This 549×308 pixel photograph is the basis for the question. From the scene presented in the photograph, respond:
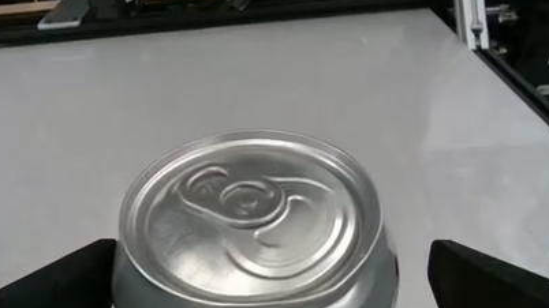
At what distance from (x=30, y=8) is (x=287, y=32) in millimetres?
357

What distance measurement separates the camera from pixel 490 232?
0.258m

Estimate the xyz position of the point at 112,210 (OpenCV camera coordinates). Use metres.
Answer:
(-0.105, 0.037, 0.277)

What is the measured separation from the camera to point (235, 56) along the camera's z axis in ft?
1.506

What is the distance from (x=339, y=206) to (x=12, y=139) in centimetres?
34.4

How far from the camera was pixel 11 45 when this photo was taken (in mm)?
510

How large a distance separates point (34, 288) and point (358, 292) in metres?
0.057

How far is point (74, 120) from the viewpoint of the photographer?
1.204 ft

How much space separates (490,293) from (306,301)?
3.7 centimetres

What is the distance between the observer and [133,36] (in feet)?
1.696

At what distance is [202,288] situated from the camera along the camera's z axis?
3.05 inches

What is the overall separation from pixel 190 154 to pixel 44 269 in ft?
0.128

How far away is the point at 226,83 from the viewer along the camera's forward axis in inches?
16.15

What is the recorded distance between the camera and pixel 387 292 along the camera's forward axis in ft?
0.273

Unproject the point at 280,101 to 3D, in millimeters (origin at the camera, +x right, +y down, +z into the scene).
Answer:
(4, -44, 381)

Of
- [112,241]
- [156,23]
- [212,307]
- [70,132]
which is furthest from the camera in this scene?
[156,23]

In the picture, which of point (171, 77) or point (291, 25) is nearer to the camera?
point (171, 77)

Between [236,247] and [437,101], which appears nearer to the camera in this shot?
[236,247]

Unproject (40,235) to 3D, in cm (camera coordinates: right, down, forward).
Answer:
(-14.6, 5.0, 25.9)

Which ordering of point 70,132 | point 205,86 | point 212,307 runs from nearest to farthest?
point 212,307, point 70,132, point 205,86

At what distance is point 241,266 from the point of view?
80mm

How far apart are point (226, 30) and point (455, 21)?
9.78 inches

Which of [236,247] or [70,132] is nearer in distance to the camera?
[236,247]
